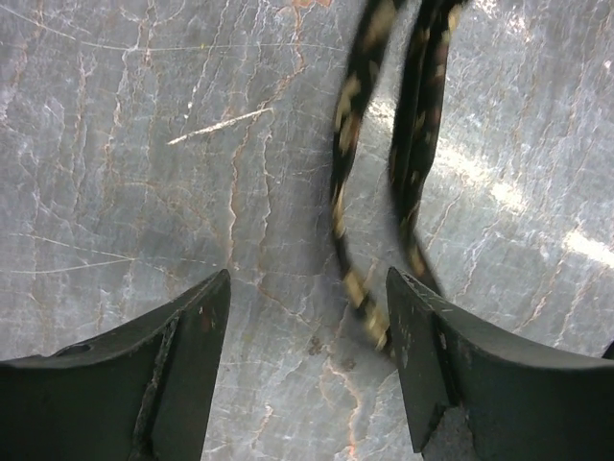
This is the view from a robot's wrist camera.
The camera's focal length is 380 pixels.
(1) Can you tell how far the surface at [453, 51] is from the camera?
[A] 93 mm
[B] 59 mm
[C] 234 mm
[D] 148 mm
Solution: [C] 234 mm
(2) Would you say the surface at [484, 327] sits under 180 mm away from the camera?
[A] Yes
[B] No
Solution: [A] Yes
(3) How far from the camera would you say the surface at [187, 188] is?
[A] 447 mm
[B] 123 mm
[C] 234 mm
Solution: [C] 234 mm
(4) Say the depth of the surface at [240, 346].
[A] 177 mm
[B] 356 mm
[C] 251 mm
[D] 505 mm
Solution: [C] 251 mm
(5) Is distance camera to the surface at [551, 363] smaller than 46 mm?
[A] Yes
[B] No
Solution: [B] No
